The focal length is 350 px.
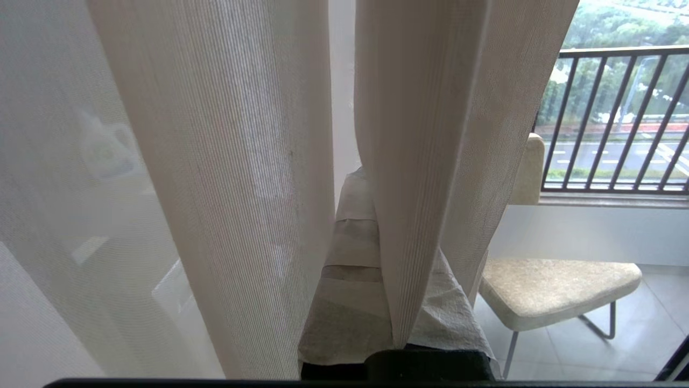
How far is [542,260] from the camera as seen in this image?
4.241 ft

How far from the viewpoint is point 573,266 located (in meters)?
1.252

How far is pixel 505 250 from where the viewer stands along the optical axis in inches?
51.57
